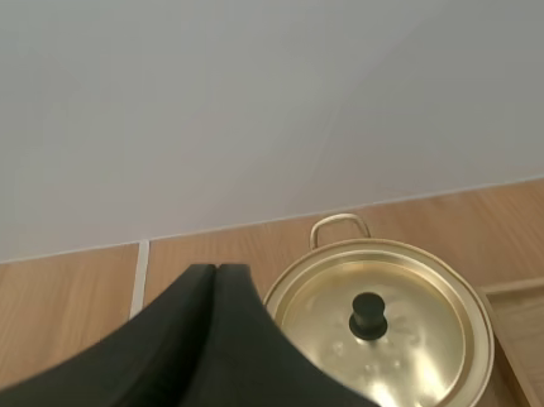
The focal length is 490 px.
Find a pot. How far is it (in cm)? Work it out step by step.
Location: (382, 333)
Edges: (310, 243), (473, 406)
Size in the image = sqrt((473 - 310)^2 + (406 - 243)^2) = 231 px
Real size ≈ 17.5 cm
Distance from the camera = focal length * real size / size in the image = 490 * 17.5 / 231 = 37.1 cm
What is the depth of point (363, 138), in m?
0.510
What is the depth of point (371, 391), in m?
0.329
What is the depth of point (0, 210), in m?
0.526
